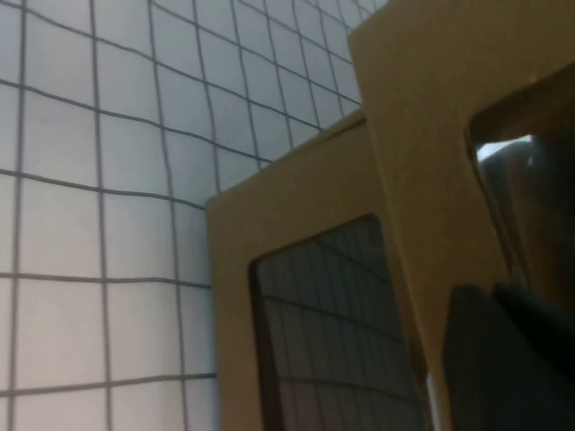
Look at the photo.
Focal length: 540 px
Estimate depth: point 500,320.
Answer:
Roughly 9.6 centimeters
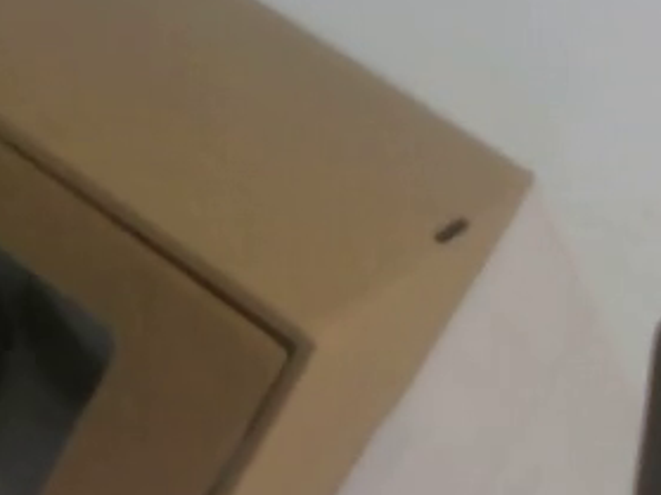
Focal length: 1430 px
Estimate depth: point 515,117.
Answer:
Roughly 75.0 centimeters
